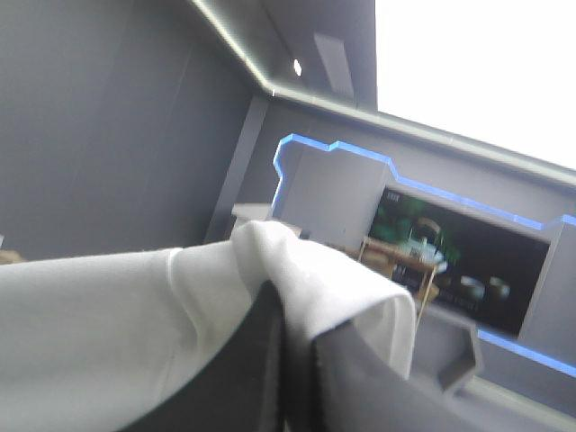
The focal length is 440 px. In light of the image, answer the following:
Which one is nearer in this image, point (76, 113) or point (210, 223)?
point (76, 113)

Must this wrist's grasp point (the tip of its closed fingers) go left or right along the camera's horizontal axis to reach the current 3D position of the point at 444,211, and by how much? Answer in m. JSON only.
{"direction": "right", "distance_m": 2.041}

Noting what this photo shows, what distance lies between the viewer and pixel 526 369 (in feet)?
17.563

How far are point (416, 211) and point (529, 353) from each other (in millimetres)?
2115

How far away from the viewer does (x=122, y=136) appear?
3957 millimetres

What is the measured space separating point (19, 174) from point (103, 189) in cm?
94.5

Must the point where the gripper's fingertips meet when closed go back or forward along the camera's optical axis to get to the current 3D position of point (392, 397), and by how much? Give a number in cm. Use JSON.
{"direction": "back", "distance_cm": 5.5}

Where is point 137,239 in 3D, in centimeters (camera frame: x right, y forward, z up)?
(-162.1, 483.0, -48.6)

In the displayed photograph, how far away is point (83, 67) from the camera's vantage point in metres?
3.262

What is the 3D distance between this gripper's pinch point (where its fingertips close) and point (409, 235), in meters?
5.949

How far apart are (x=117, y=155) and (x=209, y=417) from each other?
4214 mm

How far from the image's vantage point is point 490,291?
5.560 m

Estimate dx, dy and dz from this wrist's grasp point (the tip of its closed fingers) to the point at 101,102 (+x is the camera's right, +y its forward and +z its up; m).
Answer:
(-1.480, 3.441, 0.772)

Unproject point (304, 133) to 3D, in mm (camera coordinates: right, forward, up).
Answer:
(257, 6474, 896)

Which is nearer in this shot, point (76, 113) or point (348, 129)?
point (76, 113)

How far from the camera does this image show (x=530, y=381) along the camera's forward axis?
532.3cm

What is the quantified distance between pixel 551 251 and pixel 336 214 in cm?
267.0

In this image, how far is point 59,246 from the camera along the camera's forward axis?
3.680m

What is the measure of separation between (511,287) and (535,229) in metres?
0.784

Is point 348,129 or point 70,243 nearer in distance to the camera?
point 70,243

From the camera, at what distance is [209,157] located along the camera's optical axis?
19.224ft

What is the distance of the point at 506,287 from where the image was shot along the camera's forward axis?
5532 millimetres

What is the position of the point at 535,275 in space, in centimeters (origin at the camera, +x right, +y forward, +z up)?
(302.0, 546.7, -98.5)

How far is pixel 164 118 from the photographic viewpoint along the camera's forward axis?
4.507 meters

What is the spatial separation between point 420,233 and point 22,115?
4629 mm
